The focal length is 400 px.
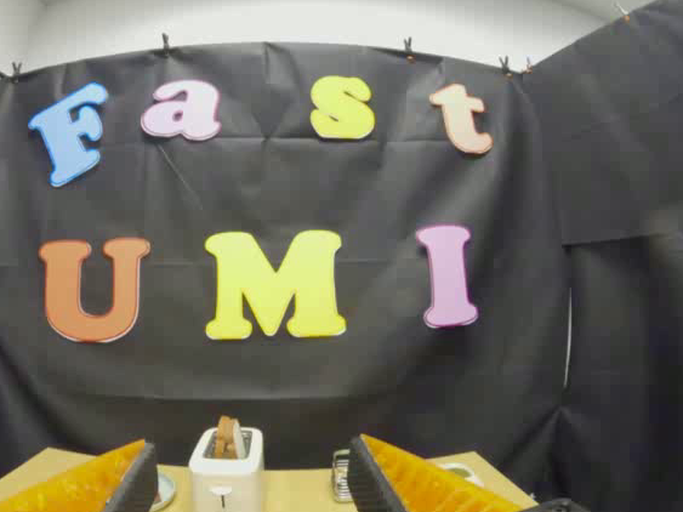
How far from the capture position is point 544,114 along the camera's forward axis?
1.191 m

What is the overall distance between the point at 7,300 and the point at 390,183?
113.4 cm

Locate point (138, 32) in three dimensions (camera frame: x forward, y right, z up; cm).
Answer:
(110.2, -66.4, 97.9)

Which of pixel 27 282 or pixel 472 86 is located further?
pixel 472 86

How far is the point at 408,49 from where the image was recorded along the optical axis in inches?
48.06

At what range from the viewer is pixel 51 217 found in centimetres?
89.2

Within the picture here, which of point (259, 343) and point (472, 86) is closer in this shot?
point (259, 343)

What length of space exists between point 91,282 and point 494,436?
1251mm

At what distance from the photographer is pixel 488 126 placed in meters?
1.191

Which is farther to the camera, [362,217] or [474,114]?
[474,114]

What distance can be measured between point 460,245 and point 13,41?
1860 mm

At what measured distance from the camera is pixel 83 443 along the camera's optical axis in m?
0.786

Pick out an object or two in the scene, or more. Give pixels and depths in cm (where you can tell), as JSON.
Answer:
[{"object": "white toaster", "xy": [226, 477], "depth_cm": 53.0}, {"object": "small plate", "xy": [164, 495]}]

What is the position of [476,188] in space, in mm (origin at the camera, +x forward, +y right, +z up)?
(1116, 403, 229)

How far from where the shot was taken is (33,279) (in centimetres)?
84.9

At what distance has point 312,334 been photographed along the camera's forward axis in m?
0.957

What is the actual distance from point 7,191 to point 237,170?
707 millimetres

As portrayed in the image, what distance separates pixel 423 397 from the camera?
98.8 centimetres
